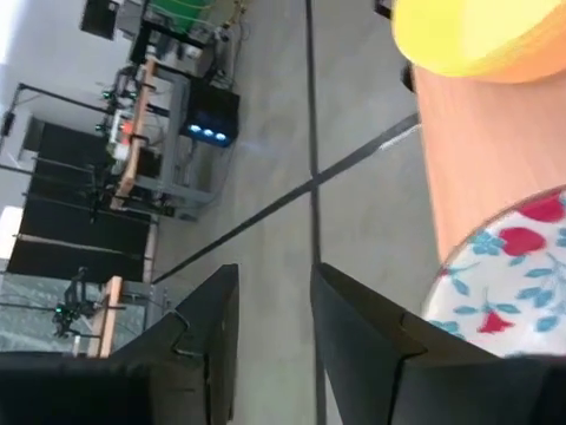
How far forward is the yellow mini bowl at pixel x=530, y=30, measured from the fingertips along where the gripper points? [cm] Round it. Still 9 cm.
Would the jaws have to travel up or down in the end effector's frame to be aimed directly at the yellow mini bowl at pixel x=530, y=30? Go up.
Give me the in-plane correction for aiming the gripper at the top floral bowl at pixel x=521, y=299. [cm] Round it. I'd say 9 cm right and 2 cm down.
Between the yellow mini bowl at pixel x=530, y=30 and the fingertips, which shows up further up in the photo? The yellow mini bowl at pixel x=530, y=30 is further up in the photo.
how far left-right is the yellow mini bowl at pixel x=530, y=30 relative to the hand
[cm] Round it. That's 11 cm right.
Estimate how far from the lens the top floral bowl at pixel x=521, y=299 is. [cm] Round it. Maybe 13 cm.
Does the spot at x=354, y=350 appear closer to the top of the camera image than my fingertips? No.
